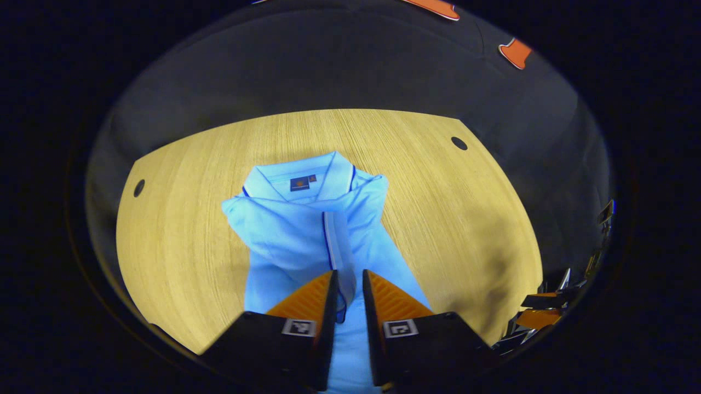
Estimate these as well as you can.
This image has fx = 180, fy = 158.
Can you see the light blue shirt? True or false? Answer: true
